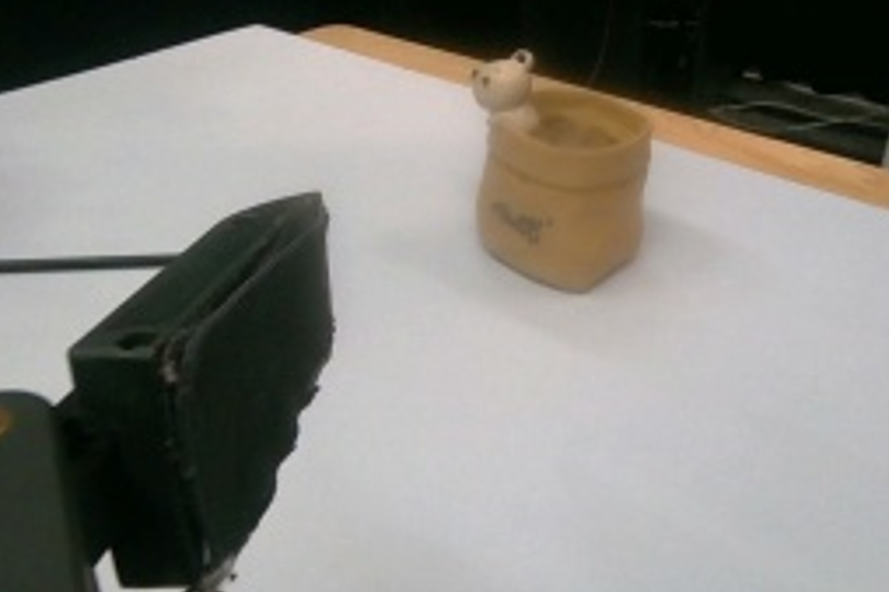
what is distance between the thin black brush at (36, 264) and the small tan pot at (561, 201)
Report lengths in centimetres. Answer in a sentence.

The thin black brush at (36, 264) and the small tan pot at (561, 201) sit about 26.5 centimetres from each other.

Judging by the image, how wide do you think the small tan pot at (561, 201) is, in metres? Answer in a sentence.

For the small tan pot at (561, 201), the width is 0.077 metres.

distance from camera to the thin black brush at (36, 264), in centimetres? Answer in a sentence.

The thin black brush at (36, 264) is at a depth of 37.6 centimetres.

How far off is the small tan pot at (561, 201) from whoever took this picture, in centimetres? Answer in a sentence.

The small tan pot at (561, 201) has a depth from the camera of 34.2 centimetres.

